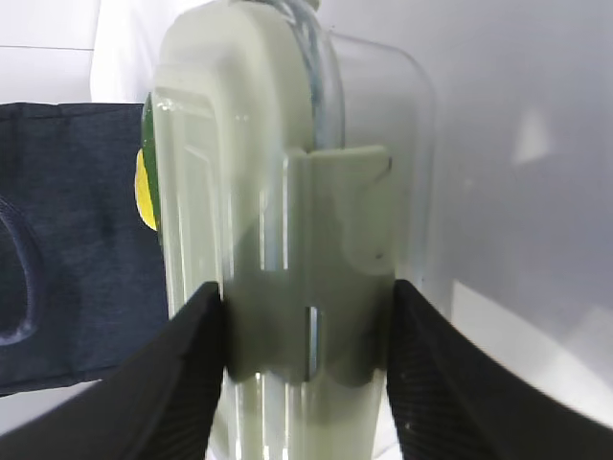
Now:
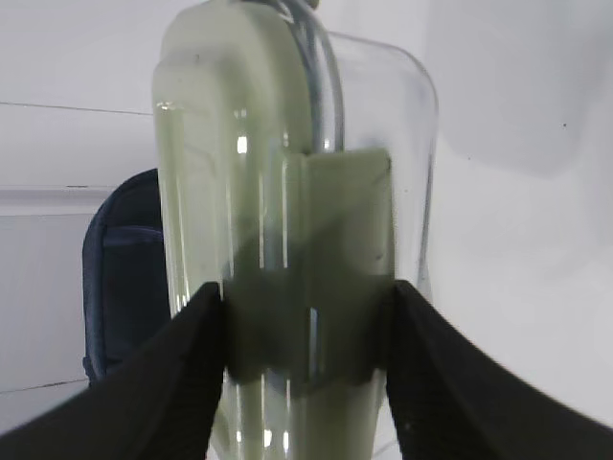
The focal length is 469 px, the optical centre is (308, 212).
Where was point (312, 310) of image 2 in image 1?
moved
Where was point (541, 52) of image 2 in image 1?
out of view
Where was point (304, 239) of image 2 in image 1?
moved
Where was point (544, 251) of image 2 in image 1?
hidden
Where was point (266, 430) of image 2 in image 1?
moved
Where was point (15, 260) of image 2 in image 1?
out of view
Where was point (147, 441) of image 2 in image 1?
on the gripper
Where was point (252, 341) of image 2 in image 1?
moved
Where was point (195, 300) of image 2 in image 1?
on the gripper
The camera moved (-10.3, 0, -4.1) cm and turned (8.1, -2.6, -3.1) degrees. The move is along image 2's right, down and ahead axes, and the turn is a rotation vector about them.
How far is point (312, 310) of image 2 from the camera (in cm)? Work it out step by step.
Match in image 1: it moved, so can't triangulate
Depth by eye ~ 9.8 cm
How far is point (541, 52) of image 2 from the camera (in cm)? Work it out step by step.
Match in image 1: out of view, so can't triangulate
Depth by eye ~ 22.9 cm
